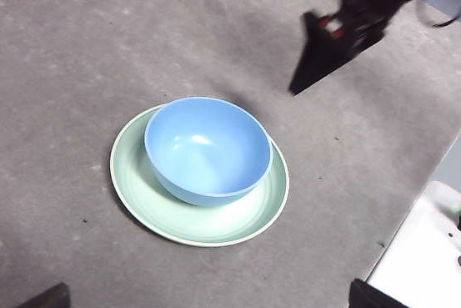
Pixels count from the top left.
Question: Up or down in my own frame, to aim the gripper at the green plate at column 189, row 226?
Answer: down

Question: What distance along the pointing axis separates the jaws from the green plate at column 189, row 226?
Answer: about 259 mm

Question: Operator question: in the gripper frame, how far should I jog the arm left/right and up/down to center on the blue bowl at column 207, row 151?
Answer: left by 6 mm; down by 33 mm

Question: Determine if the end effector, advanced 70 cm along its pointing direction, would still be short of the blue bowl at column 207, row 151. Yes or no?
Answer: no

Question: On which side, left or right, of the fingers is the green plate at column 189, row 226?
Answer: left

